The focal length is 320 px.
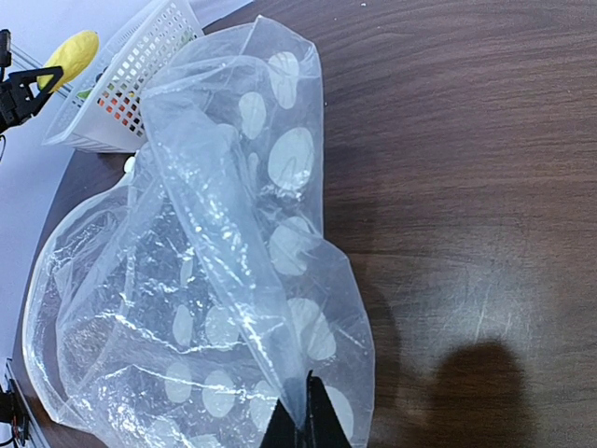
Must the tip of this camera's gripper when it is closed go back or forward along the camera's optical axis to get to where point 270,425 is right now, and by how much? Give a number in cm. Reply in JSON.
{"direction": "back", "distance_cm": 2.7}

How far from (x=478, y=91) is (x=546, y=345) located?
14.3 centimetres

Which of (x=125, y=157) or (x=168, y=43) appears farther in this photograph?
(x=125, y=157)

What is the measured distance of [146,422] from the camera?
0.154m

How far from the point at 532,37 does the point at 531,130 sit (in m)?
0.084

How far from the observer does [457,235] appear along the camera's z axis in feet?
0.451

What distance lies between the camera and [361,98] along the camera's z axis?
0.203 metres

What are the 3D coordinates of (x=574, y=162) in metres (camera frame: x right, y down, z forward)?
(0.135, -0.029, 0.115)

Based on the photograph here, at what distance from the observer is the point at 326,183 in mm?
189

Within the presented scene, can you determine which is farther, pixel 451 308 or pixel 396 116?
pixel 396 116

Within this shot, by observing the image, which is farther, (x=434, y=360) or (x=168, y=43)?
(x=168, y=43)

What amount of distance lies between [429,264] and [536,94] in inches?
4.70

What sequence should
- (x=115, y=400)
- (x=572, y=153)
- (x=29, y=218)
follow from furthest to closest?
(x=29, y=218), (x=115, y=400), (x=572, y=153)

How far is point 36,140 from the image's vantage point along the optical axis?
1.986 ft

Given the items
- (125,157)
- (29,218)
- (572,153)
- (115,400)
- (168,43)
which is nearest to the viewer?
(572,153)

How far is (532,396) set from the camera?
9.2 cm

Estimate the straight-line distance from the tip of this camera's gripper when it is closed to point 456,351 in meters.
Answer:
0.069

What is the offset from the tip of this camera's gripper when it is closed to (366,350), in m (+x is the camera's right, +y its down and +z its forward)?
(0.027, 0.004, 0.042)

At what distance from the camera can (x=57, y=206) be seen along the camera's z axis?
556 millimetres

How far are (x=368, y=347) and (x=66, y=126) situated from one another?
0.641 m

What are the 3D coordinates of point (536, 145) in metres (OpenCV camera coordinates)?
(0.121, -0.040, 0.129)

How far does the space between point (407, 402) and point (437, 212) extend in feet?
0.299

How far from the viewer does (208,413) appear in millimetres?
147

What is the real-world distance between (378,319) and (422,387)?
0.039m

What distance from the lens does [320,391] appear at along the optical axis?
0.260ft

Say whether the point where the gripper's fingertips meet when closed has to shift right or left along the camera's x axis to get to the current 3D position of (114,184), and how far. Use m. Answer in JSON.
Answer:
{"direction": "left", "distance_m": 0.262}

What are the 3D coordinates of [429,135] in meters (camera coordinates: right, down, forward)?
(0.072, -0.049, 0.165)
